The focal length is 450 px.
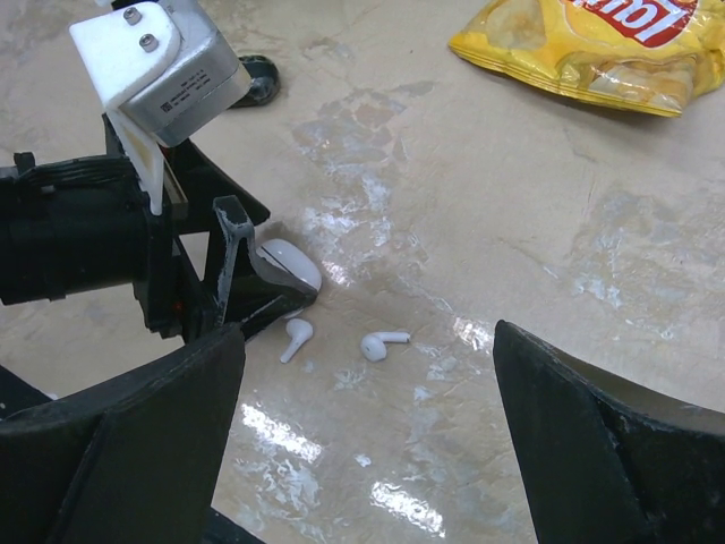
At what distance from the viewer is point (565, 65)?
286mm

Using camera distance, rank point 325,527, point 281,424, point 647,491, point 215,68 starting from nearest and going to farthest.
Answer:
point 647,491, point 215,68, point 325,527, point 281,424

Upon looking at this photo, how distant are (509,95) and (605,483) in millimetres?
303

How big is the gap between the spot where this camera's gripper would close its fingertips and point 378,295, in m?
0.151

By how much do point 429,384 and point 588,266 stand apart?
0.404 feet

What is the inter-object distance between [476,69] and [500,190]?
0.336ft

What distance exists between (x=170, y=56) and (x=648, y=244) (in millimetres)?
274

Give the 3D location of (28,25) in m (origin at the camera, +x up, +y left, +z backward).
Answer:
(0.266, 0.360, -0.464)

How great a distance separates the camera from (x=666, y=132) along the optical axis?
290 millimetres

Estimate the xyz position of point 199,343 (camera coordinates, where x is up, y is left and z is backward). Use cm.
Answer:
(-1.7, 4.6, -11.9)

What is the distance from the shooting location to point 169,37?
143 mm

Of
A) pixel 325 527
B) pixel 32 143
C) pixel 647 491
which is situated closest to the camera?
pixel 647 491

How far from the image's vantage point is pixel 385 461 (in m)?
0.271

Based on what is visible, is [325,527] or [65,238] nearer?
[65,238]

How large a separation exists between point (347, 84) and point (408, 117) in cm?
6.2

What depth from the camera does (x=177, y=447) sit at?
98 millimetres

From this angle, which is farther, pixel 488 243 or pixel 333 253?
pixel 333 253

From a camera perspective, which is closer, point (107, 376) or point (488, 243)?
point (488, 243)

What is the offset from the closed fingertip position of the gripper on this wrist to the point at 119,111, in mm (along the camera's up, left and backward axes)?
(75, 84, -1)

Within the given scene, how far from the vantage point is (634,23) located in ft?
1.004

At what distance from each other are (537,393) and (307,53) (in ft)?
1.164

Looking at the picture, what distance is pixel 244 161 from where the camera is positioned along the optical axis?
0.356 meters

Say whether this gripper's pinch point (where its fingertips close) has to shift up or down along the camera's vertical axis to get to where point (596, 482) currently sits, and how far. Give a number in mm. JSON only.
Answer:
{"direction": "down", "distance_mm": 19}

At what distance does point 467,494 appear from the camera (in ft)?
0.840

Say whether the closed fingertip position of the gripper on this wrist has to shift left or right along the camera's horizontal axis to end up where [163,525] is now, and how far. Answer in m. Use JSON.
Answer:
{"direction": "left", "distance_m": 0.042}

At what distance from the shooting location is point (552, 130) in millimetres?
307

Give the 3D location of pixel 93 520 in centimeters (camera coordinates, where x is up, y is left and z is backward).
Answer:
(-3.9, 4.4, -7.0)
